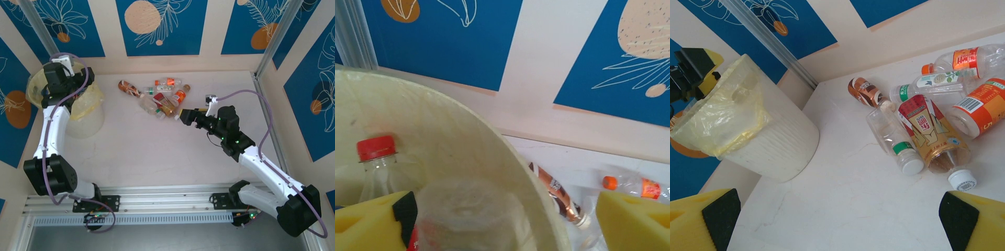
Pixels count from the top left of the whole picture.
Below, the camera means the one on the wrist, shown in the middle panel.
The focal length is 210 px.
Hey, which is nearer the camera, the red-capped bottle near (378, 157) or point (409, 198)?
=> point (409, 198)
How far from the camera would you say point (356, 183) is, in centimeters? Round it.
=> 21 centimeters
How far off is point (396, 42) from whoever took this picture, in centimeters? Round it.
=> 37 centimeters
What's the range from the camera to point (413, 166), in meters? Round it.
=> 0.21 meters
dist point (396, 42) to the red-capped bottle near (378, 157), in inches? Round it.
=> 11 inches
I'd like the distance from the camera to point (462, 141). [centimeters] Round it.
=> 18 centimeters
